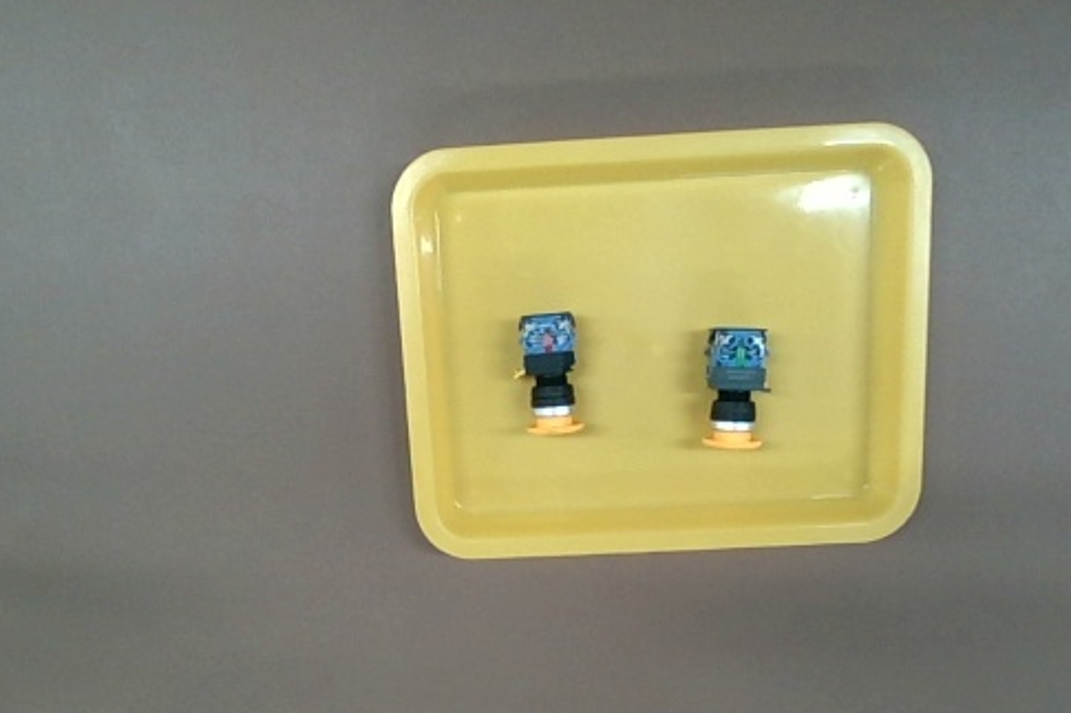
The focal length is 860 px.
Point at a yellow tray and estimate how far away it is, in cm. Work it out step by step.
Position in the image: (663, 146)
Endpoints: (402, 354), (927, 330)
Size in pixels = sqrt((927 - 402)^2 + (354 - 330)^2) = 526 px
Actual size: about 33.8 cm
Depth = focal length * actual size / size in pixels = 860 * 33.8 / 526 = 55.3 cm
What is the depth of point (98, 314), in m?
0.579
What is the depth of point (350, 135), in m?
0.551
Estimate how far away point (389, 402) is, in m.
0.584
